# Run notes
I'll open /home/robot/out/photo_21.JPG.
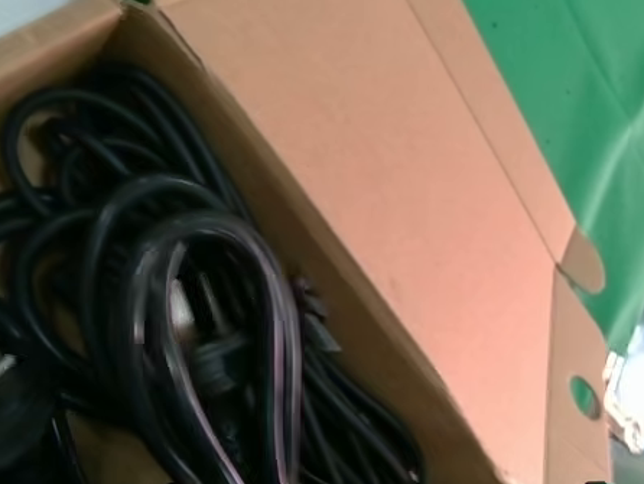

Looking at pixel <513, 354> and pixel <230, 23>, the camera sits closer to pixel <230, 23>.
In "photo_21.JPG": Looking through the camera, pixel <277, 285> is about 14.0 cm away.
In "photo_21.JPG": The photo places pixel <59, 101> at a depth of 15.1 cm.
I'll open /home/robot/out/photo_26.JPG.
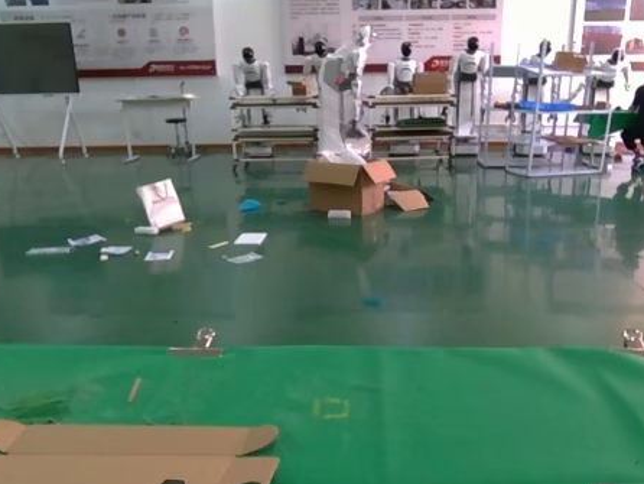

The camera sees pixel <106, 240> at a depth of 413.6 cm.
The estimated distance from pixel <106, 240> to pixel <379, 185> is 203.7 cm.
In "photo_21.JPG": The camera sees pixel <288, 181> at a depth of 16.3 cm.
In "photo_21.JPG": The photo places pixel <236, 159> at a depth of 16.3 cm.
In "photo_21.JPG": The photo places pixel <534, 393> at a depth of 24.3 cm.
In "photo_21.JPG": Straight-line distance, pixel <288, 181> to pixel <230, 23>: 4.9 cm.
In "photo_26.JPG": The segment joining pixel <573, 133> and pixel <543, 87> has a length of 73.0 cm.
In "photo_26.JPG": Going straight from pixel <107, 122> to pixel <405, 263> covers 478.4 cm.
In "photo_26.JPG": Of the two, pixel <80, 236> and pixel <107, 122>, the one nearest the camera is pixel <80, 236>.
